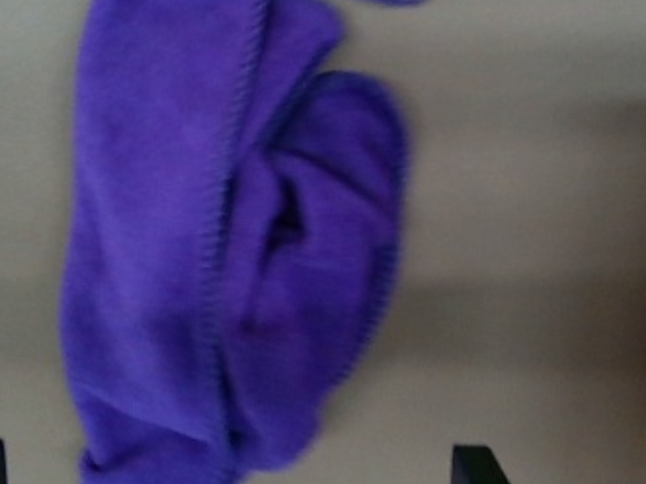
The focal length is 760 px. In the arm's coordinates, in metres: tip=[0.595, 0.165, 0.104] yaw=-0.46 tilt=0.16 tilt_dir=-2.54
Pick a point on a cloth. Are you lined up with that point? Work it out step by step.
Cloth: at (233, 280)
Going straight down, the gripper lands at: (268, 314)
Error right in the picture ≈ -0.011 m
Error up in the picture ≈ 0.011 m
Picture right, in the arm's axes = (cos(yaw), sin(yaw)) = (cos(-0.46), sin(-0.46)) = (0.896, -0.444)
Picture up, in the arm's axes = (-sin(yaw), cos(yaw)) = (0.444, 0.896)
Move = error right × picture right + error up × picture up = -0.011 × (0.896, -0.444) + 0.011 × (0.444, 0.896) = (-0.005, 0.015) m
Goal = tip + move = (0.595, 0.165) + (-0.005, 0.015) = (0.590, 0.180) m
Length of the move = √((-0.005)² + 0.015²) = 0.016 m
Lined up (within 0.02 m)? 0.016 < 0.02, so yes
